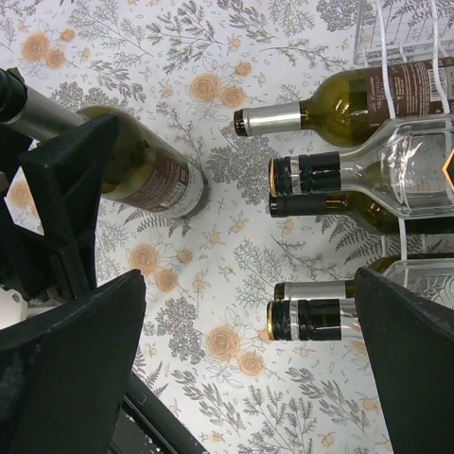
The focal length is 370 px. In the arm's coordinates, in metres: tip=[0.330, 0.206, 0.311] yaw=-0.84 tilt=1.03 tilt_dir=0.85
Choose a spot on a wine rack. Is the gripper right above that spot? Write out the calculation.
Wine rack: pixel (396, 30)
Going straight down, the gripper lands at: (294, 283)
Gap right in the image ≈ 0.126 m
Gap up in the image ≈ 0.302 m
Image right, in the arm's axes = (cos(yaw), sin(yaw)) = (cos(-0.84), sin(-0.84)) = (0.667, -0.745)
Image up, in the arm's axes = (-sin(yaw), cos(yaw)) = (0.745, 0.667)
Move = gap right · image right + gap up · image up = 0.126 · (0.667, -0.745) + 0.302 · (0.745, 0.667) = (0.309, 0.108) m
Target = tip + move = (0.330, 0.206) + (0.309, 0.108) = (0.639, 0.314) m
Distance to move = √(0.309² + 0.108²) = 0.327 m
Lined up (within 0.02 m)? 0.327 ≥ 0.02, so no
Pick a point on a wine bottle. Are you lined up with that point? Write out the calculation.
Wine bottle: pixel (346, 109)
Going straight down, the gripper lands at: (294, 283)
Gap right in the image ≈ 0.055 m
Gap up in the image ≈ 0.162 m
Image right, in the arm's axes = (cos(yaw), sin(yaw)) = (cos(-0.84), sin(-0.84)) = (0.667, -0.745)
Image up, in the arm's axes = (-sin(yaw), cos(yaw)) = (0.745, 0.667)
Move = gap right · image right + gap up · image up = 0.055 · (0.667, -0.745) + 0.162 · (0.745, 0.667) = (0.157, 0.067) m
Target = tip + move = (0.330, 0.206) + (0.157, 0.067) = (0.487, 0.273) m
Distance to move = √(0.157² + 0.067²) = 0.171 m
Lined up (within 0.02 m)? 0.171 ≥ 0.02, so no
